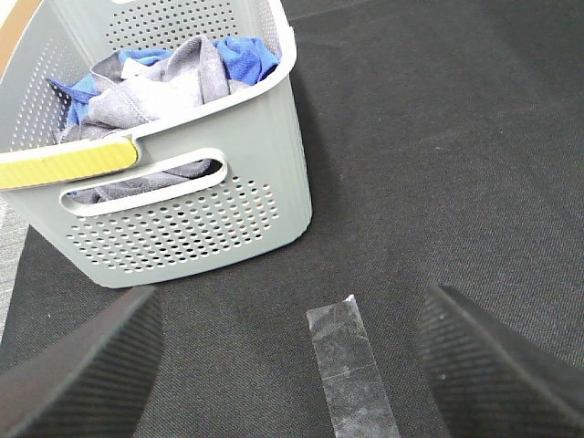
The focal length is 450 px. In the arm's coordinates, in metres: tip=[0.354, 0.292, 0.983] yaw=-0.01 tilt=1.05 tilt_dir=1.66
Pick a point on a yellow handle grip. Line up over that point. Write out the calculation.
Yellow handle grip: at (68, 163)
Going straight down, the gripper lands: below the picture
Error right in the picture ≈ -0.155 m
Error up in the picture ≈ 0.149 m
Picture right, in the arm's axes = (cos(yaw), sin(yaw)) = (cos(-0.01), sin(-0.01)) = (1.000, -0.010)
Picture up, in the arm's axes = (-sin(yaw), cos(yaw)) = (0.010, 1.000)
Move = error right · picture right + error up · picture up = -0.155 · (1.000, -0.010) + 0.149 · (0.010, 1.000) = (-0.154, 0.151) m
Target = tip + move = (0.354, 0.292) + (-0.154, 0.151) = (0.200, 0.443) m
Length of the move = √((-0.154)² + 0.151²) = 0.216 m
Lined up before moving (within 0.02 m)? 0.216 ≥ 0.02, so no
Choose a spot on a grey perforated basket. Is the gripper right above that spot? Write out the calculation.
Grey perforated basket: at (211, 220)
Going straight down, the gripper lands: below the picture
Error right in the picture ≈ -0.094 m
Error up in the picture ≈ 0.172 m
Picture right, in the arm's axes = (cos(yaw), sin(yaw)) = (cos(-0.01), sin(-0.01)) = (1.000, -0.010)
Picture up, in the arm's axes = (-sin(yaw), cos(yaw)) = (0.010, 1.000)
Move = error right · picture right + error up · picture up = -0.094 · (1.000, -0.010) + 0.172 · (0.010, 1.000) = (-0.092, 0.173) m
Target = tip + move = (0.354, 0.292) + (-0.092, 0.173) = (0.262, 0.465) m
Length of the move = √((-0.092)² + 0.173²) = 0.196 m
Lined up (within 0.02 m)? 0.196 ≥ 0.02, so no
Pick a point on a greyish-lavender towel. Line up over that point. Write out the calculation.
Greyish-lavender towel: at (160, 87)
Going straight down, the gripper lands: below the picture
Error right in the picture ≈ -0.149 m
Error up in the picture ≈ 0.312 m
Picture right, in the arm's axes = (cos(yaw), sin(yaw)) = (cos(-0.01), sin(-0.01)) = (1.000, -0.010)
Picture up, in the arm's axes = (-sin(yaw), cos(yaw)) = (0.010, 1.000)
Move = error right · picture right + error up · picture up = -0.149 · (1.000, -0.010) + 0.312 · (0.010, 1.000) = (-0.146, 0.313) m
Target = tip + move = (0.354, 0.292) + (-0.146, 0.313) = (0.208, 0.605) m
Length of the move = √((-0.146)² + 0.313²) = 0.345 m
Lined up before moving (within 0.02 m)? 0.345 ≥ 0.02, so no
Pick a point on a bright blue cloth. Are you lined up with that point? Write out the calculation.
Bright blue cloth: at (242, 57)
Going straight down, the gripper lands: below the picture
Error right in the picture ≈ -0.078 m
Error up in the picture ≈ 0.386 m
Picture right, in the arm's axes = (cos(yaw), sin(yaw)) = (cos(-0.01), sin(-0.01)) = (1.000, -0.010)
Picture up, in the arm's axes = (-sin(yaw), cos(yaw)) = (0.010, 1.000)
Move = error right · picture right + error up · picture up = -0.078 · (1.000, -0.010) + 0.386 · (0.010, 1.000) = (-0.074, 0.387) m
Target = tip + move = (0.354, 0.292) + (-0.074, 0.387) = (0.280, 0.679) m
Length of the move = √((-0.074)² + 0.387²) = 0.394 m
Lined up (within 0.02 m)? 0.394 ≥ 0.02, so no
